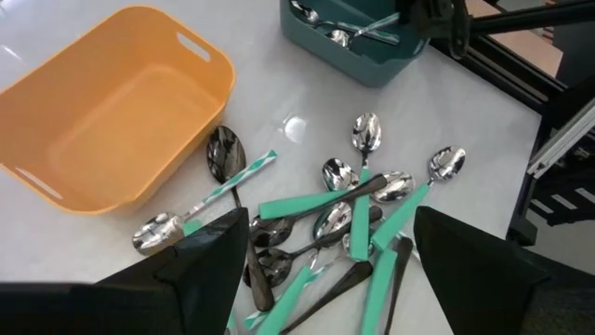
| in-plane offset from the tool axis to the thin black handle at column 360, row 271 | 56 mm right and 164 mm down |
| the teal-handled utensil at column 444, row 164 from gripper fingertips | 340 mm |
| L/R of the orange bin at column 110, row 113 w.r.t. gripper | left |
| lateral correction for the teal handle at column 389, row 228 | right |
| the black spoon at column 226, row 154 distance from fingertips | 249 mm |
| the teal handle at column 389, row 228 height off gripper centerline, wrist view | 123 mm down |
